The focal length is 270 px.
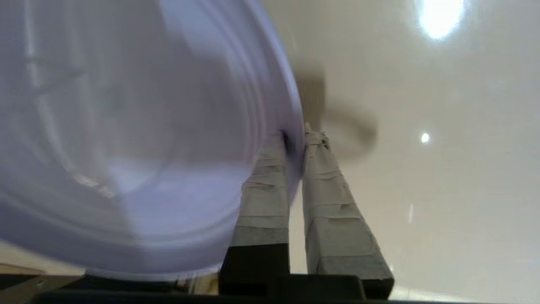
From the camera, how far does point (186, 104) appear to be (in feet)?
0.624

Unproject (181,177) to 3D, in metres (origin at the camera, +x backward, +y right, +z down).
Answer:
(-0.215, -0.069, 0.019)

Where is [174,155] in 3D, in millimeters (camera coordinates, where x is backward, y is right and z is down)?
(-210, -73, 1)

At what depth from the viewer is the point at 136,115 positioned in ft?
0.634

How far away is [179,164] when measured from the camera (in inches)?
8.37

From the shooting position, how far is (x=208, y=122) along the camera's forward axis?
196mm

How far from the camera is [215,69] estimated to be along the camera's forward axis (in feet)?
0.561

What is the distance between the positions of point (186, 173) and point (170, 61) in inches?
3.33

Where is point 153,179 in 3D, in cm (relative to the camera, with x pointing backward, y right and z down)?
(-21.5, -9.2, 2.0)

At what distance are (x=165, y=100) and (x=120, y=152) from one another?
58mm

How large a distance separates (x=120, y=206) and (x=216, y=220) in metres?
0.076

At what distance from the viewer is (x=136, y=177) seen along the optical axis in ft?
0.701

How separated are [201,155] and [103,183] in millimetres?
79

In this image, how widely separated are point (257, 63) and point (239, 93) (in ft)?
0.088

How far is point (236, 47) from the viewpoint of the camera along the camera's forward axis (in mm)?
156

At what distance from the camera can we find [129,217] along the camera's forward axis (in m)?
0.209

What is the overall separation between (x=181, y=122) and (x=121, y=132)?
4.6cm

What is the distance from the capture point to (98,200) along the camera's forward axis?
0.203 meters
